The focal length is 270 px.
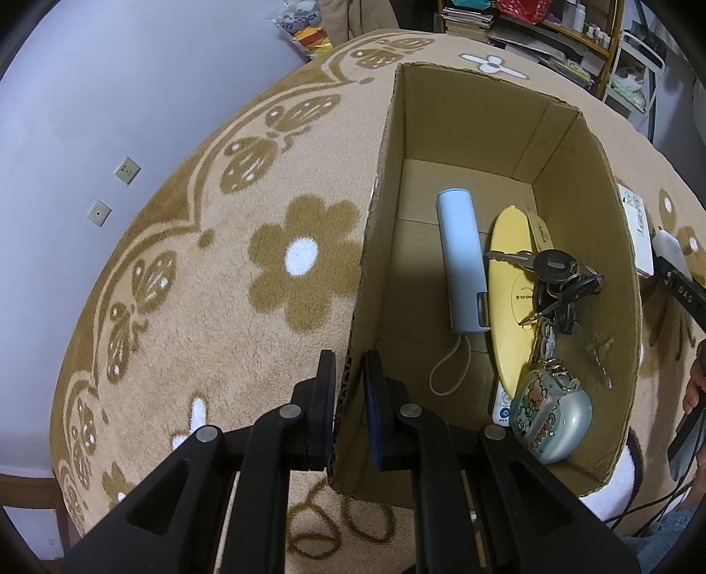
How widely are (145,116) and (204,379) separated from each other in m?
1.04

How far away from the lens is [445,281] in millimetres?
197

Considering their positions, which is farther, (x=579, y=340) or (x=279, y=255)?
(x=279, y=255)

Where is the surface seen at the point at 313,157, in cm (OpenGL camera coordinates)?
(-3.9, 14.1, -26.8)

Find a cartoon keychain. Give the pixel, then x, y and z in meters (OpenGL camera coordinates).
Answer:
[550, 417], at (0.108, -0.069, -0.104)

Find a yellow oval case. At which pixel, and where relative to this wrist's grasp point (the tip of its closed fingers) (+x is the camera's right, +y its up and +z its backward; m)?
(512, 292), offset (0.114, 0.032, -0.035)

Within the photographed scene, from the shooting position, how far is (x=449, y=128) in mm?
185

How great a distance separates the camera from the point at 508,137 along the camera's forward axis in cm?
17.0

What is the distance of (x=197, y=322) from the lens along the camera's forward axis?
231mm

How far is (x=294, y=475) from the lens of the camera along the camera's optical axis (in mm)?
180

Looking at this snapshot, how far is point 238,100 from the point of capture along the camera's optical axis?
0.89 metres

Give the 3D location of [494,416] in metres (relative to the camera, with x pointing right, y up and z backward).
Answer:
(0.102, -0.090, -0.157)

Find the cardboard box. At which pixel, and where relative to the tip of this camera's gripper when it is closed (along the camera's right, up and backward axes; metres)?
(468, 133), offset (0.098, 0.163, -0.052)

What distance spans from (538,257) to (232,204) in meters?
0.29

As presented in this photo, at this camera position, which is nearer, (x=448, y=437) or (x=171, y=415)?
(x=448, y=437)

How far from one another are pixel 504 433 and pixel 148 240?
415mm

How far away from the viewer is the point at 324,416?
0.08m

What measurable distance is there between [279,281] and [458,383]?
16.3cm

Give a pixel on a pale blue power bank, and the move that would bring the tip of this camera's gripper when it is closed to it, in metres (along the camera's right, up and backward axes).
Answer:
(461, 261), offset (0.078, 0.054, -0.047)

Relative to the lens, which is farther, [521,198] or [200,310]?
[200,310]

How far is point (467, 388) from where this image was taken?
6.76 inches
